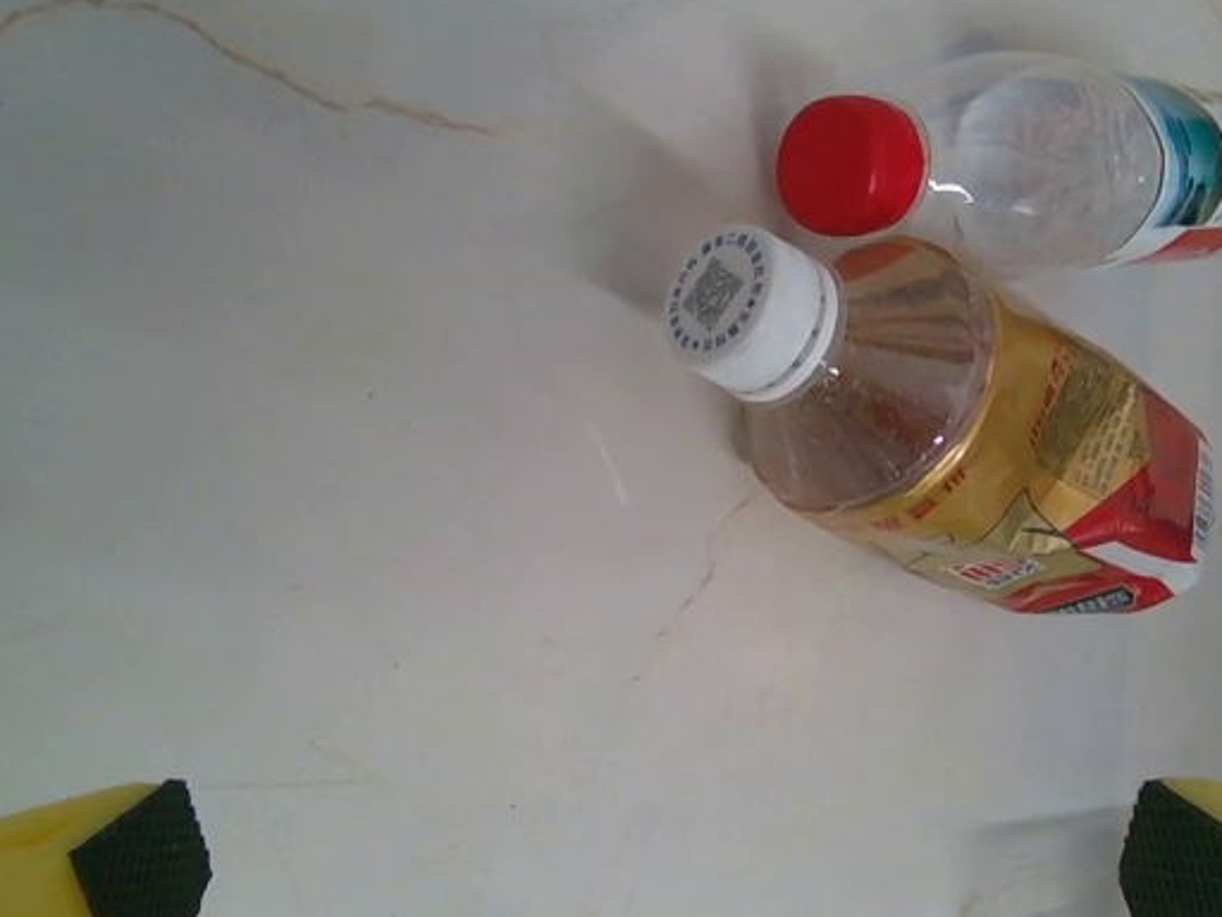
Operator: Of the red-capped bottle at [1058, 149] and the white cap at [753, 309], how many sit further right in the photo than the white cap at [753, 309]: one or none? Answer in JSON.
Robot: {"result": "one"}
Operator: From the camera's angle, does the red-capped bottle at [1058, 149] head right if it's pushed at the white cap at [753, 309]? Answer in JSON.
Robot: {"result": "no"}
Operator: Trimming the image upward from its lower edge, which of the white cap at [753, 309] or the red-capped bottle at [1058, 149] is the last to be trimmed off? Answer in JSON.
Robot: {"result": "the red-capped bottle"}
